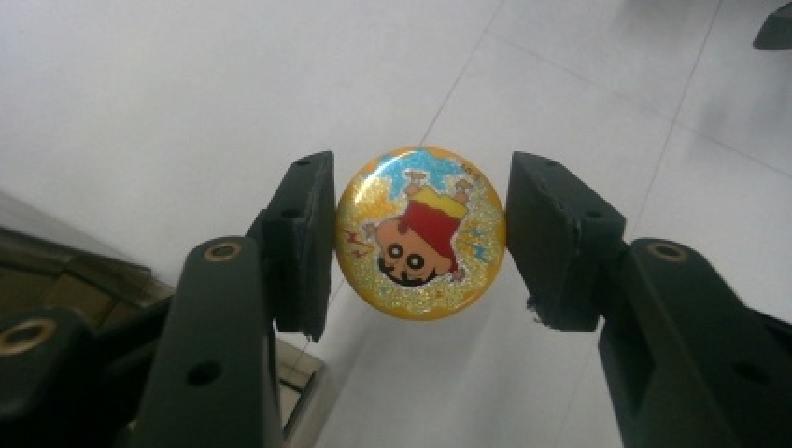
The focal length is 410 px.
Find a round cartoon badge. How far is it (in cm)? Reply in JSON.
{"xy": [419, 215], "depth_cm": 9.2}
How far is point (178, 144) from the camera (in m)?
0.161
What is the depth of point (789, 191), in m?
0.172
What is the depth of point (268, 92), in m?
0.170
